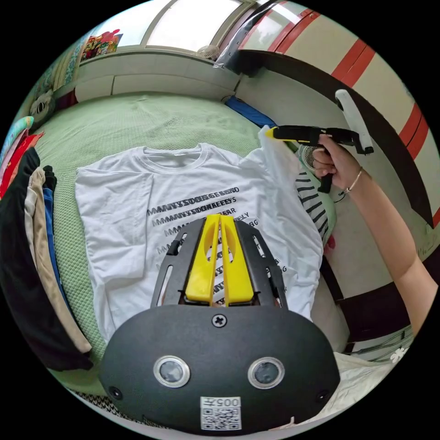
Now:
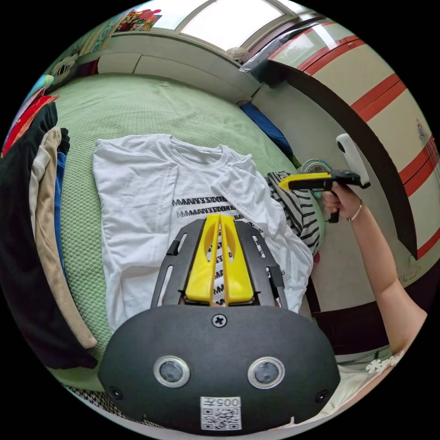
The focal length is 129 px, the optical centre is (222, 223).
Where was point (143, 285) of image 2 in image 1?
[126, 296]
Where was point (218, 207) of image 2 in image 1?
[198, 208]
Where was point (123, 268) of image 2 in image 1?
[105, 281]
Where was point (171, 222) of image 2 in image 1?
[147, 232]
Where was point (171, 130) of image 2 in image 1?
[146, 142]
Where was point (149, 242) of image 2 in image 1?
[127, 254]
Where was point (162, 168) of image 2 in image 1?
[136, 181]
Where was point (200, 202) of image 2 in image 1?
[177, 206]
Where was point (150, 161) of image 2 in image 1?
[124, 177]
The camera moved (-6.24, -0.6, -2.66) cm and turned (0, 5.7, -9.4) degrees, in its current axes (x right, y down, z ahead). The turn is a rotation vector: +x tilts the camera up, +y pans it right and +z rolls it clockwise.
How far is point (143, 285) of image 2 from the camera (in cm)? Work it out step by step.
Same point in image 1: (126, 296)
Lens distortion: too large to triangulate
Depth by eye ≈ 15.7 cm
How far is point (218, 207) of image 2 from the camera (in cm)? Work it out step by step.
Same point in image 1: (198, 208)
Lens distortion: small
With the camera's turn undone = (198, 208) rotated by (0, -5.7, 9.4) degrees = (187, 203)
Parallax in x = 187 - 218 = -31 px
Pixels from centre = 187 - 222 = -35 px
Depth = (focal length · move right - pixels from centre · move ahead) / parallax = (129 · (-6.24) - (-35) · (-2.66)) / (-31) = (-804.96 - 93.1) / (-31) = -898.06 / (-31) = 29.0 cm
